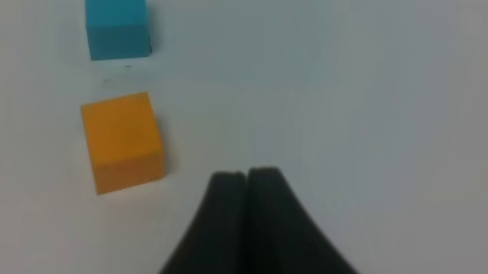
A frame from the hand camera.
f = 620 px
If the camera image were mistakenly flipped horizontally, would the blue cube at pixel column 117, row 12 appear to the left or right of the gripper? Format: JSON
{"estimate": "right"}
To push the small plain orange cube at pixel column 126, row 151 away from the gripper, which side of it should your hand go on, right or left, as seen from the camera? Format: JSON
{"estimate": "right"}
